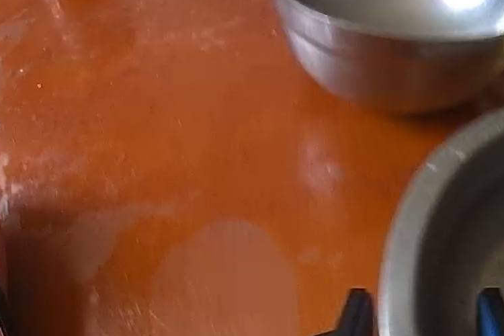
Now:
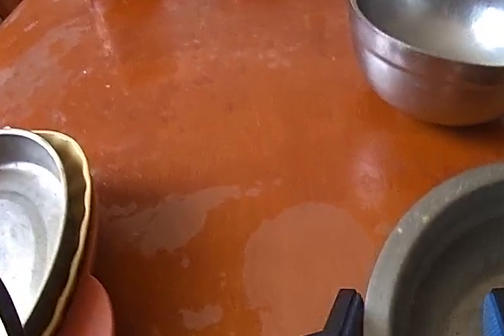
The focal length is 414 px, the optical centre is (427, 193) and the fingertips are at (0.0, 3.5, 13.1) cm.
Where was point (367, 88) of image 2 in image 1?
[303, 73]
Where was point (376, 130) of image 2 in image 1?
[315, 123]
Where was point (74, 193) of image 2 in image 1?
out of view
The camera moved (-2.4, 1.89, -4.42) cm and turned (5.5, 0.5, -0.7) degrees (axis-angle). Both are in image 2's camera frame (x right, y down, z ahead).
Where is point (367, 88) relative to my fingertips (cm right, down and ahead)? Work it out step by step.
In image 1: (303, 73)
Lens distortion: large, but it has little effect on this depth
Without the rotation = (303, 73) rotated by (-5.5, -0.5, 0.7) degrees = (303, 113)
Disparity in x = 303 - 367 = -64 px
Pixels from centre = 303 - 427 = -124 px
Depth = (focal length × move right - pixels from centre × move ahead) / disparity = (414 × (-2.4) - (-124) × (-4.42)) / (-64) = (-993.6 - 548.08) / (-64) = -1541.68 / (-64) = 24.1 cm
Right of the camera ≈ -3.6 cm
Down from the camera ≈ -6.3 cm
Offset = (right, down, depth) - fingertips = (-3.6, -6.3, 24.1) - (0.0, 3.5, 13.1) = (-3.6, -9.8, 11.0) cm
If I closed now, would that point be between the fingertips? no
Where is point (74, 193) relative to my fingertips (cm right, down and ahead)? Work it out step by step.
In image 1: out of view, so can't triangulate
Depth by eye ≈ 11.9 cm
Right of the camera ≈ -13.9 cm
Down from the camera ≈ 0.0 cm
Offset = (right, down, depth) - fingertips = (-13.9, 0.0, 11.9) - (0.0, 3.5, 13.1) = (-13.9, -3.5, -1.2) cm
If I closed now, would that point be between the fingertips? no
